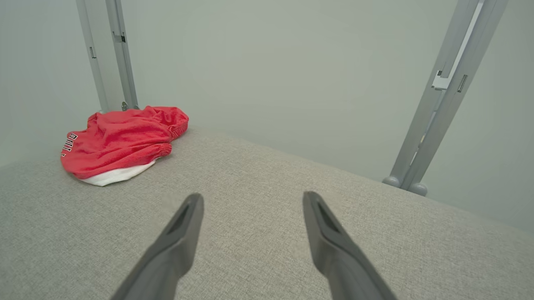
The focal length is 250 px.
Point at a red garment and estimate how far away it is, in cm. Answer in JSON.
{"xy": [126, 138], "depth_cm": 39.5}
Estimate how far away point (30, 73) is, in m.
0.712
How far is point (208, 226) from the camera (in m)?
0.271
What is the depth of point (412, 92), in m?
0.542
